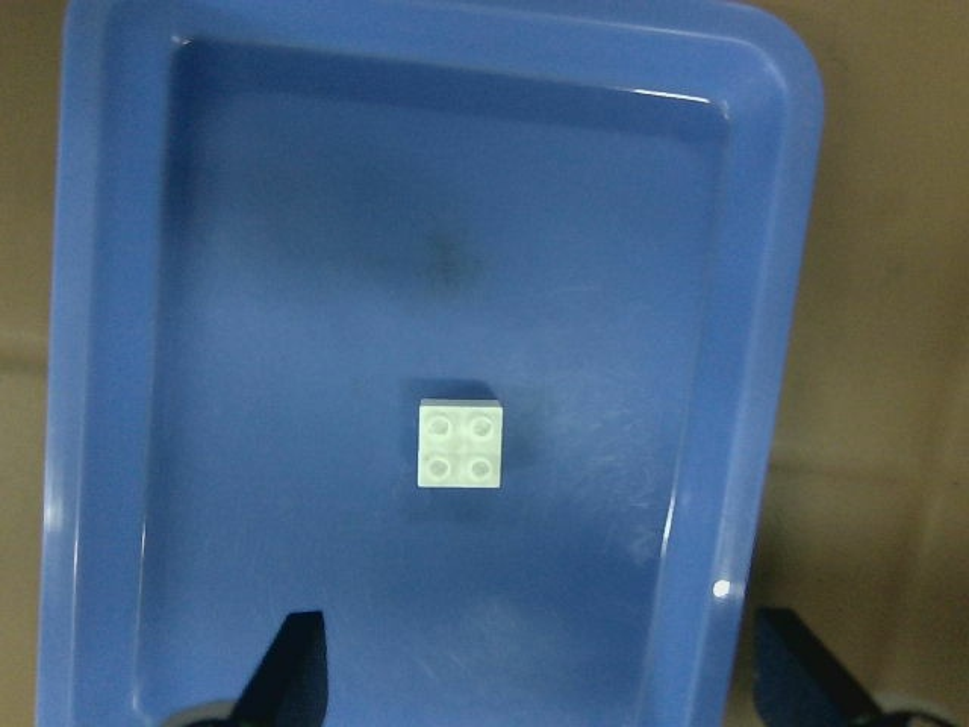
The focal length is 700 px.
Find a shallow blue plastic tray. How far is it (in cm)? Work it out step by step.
Pixel: (341, 211)
Endpoints: (51, 362), (780, 366)
Apparent size = √((780 - 51)² + (366 - 362)²) = 729 px
Physical size ≈ 29.1 cm
Distance = focal length · physical size / apparent size = 700 · 29.1 / 729 = 27.9 cm
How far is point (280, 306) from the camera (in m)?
0.31
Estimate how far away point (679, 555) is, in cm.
31.3
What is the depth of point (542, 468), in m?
0.33
